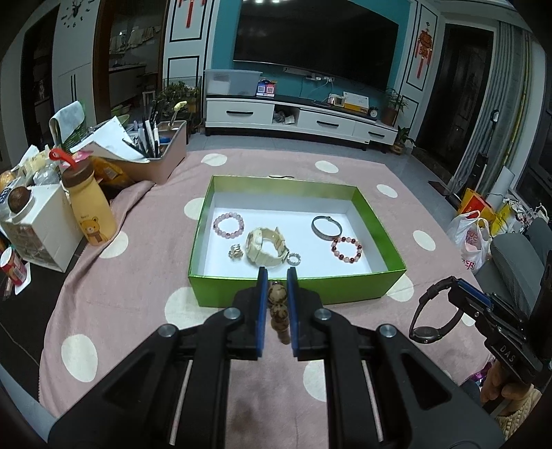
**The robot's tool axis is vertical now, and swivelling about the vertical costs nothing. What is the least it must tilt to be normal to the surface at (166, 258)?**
0 deg

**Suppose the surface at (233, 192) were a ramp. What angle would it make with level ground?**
88 deg

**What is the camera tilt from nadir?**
47 deg

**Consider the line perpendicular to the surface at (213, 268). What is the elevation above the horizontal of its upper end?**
89 deg

